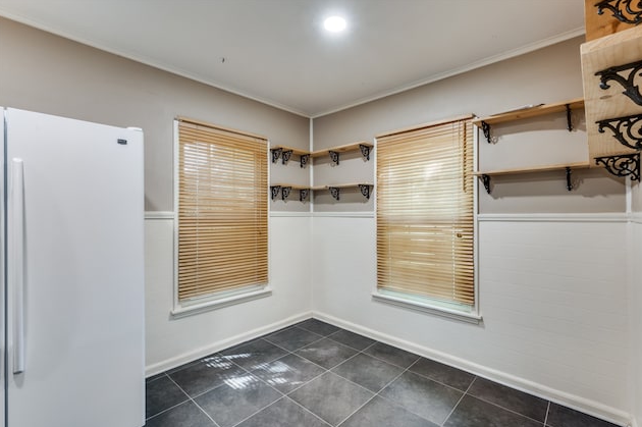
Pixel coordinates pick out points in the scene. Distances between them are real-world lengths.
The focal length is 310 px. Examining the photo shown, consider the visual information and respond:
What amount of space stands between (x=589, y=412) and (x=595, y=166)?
159cm

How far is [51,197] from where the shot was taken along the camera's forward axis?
1.51 meters

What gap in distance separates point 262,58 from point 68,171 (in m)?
1.58

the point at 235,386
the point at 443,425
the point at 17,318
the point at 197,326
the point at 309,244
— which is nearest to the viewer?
the point at 17,318

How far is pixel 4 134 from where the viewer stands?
141 cm

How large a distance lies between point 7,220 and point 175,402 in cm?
154

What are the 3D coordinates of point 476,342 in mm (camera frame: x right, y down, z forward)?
(1270, 1057, 2522)

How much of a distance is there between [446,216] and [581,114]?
3.70ft

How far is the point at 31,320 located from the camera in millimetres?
1449

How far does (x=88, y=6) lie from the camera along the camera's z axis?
1855 millimetres

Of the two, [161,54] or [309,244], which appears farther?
[309,244]

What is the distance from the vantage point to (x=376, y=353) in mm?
2882

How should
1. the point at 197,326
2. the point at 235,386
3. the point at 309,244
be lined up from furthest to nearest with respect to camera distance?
1. the point at 309,244
2. the point at 197,326
3. the point at 235,386

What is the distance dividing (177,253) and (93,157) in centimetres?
120

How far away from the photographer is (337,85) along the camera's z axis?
9.72 feet

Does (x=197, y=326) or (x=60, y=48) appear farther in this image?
(x=197, y=326)

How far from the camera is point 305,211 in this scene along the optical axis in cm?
375

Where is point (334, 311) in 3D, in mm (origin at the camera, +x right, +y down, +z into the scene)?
(160, 1133, 3576)

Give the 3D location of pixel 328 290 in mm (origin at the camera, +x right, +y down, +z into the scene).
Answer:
(91, 911, 3632)

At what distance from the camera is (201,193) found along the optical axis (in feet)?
9.21

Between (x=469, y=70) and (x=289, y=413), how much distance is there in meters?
2.94

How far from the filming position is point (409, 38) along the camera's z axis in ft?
7.13

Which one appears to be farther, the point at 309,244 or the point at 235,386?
the point at 309,244
